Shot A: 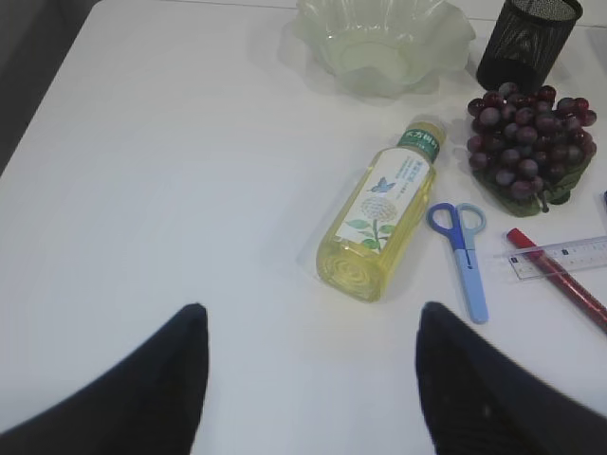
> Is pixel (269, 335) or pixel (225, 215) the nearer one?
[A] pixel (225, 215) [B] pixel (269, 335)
B
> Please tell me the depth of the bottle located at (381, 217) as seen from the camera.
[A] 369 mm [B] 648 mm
A
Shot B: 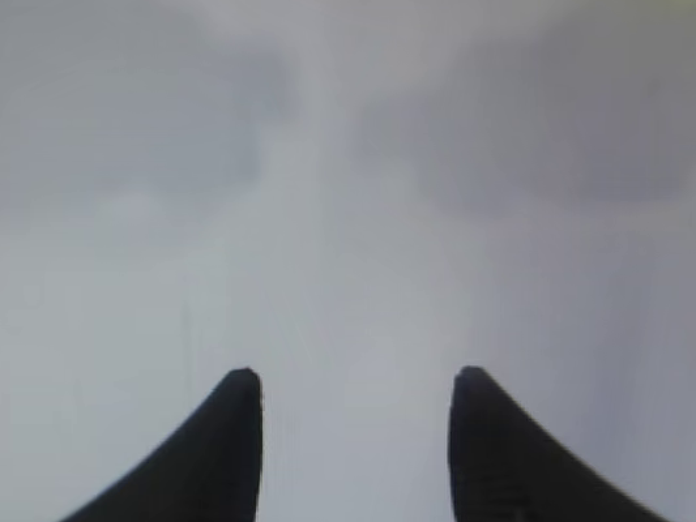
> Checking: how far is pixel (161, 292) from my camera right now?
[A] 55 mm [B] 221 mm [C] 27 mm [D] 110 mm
B
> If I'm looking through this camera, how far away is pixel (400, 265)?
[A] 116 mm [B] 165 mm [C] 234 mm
C
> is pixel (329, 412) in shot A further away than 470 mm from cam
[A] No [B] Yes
A
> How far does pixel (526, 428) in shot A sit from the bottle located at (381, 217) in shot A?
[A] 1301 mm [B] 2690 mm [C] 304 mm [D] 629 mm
C
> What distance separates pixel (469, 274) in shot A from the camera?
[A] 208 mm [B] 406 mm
B
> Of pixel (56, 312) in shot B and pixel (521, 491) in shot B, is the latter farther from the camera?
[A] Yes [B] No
B
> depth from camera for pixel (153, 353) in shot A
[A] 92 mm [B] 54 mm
A
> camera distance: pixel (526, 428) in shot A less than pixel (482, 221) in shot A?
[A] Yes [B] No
A
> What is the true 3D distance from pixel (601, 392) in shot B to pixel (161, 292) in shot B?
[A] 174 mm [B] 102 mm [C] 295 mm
A
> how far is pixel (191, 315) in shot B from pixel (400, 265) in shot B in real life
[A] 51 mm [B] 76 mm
B
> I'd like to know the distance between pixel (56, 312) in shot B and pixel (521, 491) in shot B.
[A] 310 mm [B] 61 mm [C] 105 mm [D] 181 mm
D
